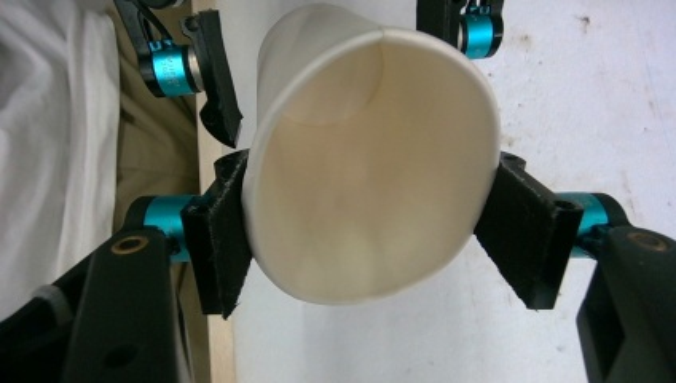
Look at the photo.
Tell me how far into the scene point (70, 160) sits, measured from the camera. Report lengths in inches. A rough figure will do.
I'd say 9 in.
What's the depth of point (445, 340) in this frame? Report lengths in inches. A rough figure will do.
8 in, roughly.
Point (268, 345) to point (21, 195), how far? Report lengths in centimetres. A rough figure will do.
About 18 cm, straight-line.
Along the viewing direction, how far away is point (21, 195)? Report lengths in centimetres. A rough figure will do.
22 cm, roughly.
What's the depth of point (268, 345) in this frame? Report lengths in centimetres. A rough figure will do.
Close to 19 cm.
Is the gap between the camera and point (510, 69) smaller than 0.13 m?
no
